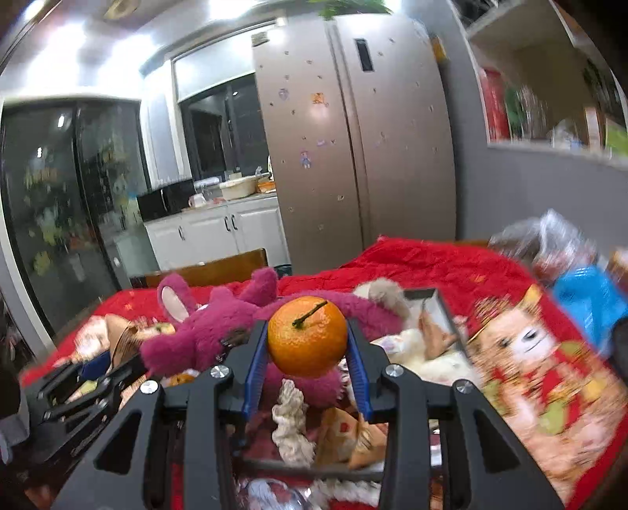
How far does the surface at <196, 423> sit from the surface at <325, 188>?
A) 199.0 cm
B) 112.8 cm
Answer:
B
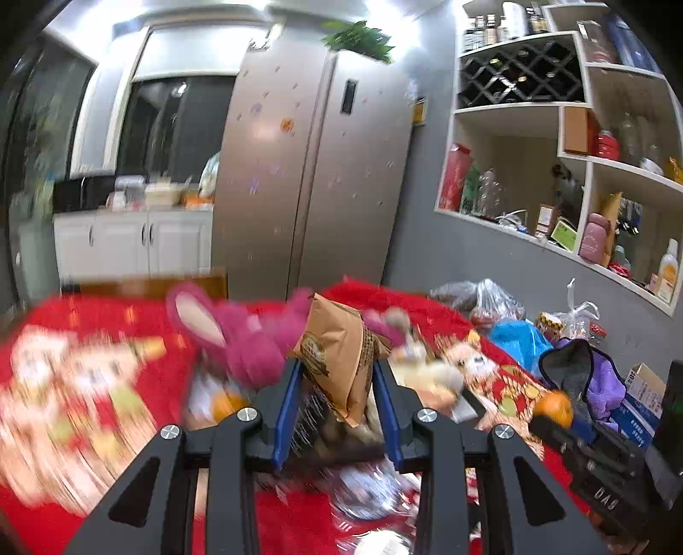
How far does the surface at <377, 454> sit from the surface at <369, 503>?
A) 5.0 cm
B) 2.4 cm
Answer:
A
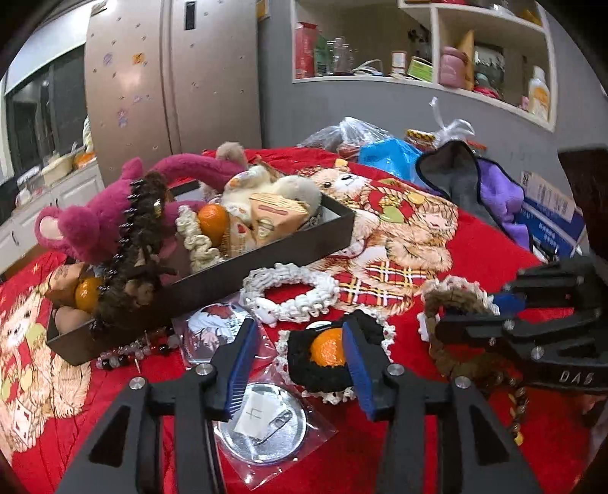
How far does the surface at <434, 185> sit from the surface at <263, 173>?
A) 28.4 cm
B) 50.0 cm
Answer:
A
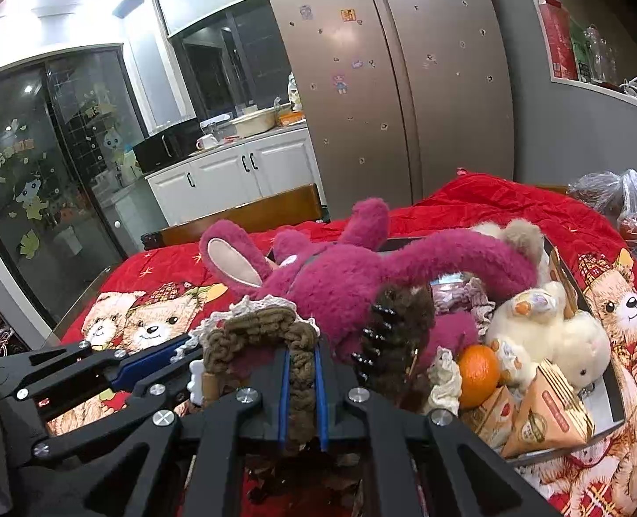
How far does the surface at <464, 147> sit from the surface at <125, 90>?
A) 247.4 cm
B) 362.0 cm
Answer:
A
